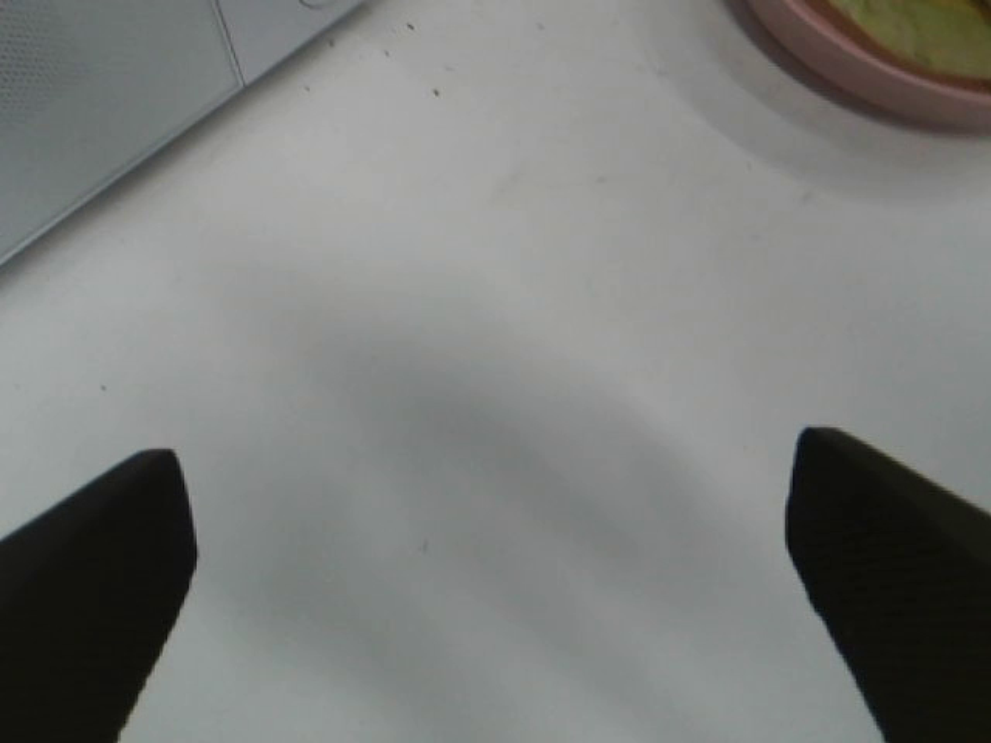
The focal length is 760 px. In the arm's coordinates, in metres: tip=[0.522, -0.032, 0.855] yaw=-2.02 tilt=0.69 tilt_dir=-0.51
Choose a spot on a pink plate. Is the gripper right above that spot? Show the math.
Pink plate: at (926, 99)
Where the gripper would land: (460, 568)
Gap right in the image ~ 0.170 m
Gap up in the image ~ 0.172 m
Image right, in the arm's axes = (cos(yaw), sin(yaw)) = (cos(-2.02), sin(-2.02)) = (-0.434, -0.901)
Image up, in the arm's axes = (-sin(yaw), cos(yaw)) = (0.901, -0.434)
Move = gap right * image right + gap up * image up = 0.170 * (-0.434, -0.901) + 0.172 * (0.901, -0.434) = (0.081, -0.228) m
Target = tip + move = (0.522, -0.032) + (0.081, -0.228) = (0.603, -0.260) m
Length of the move = sqrt(0.081**2 + (-0.228)**2) = 0.242 m
Lined up (within 0.02 m)? 0.242 >= 0.02, so no
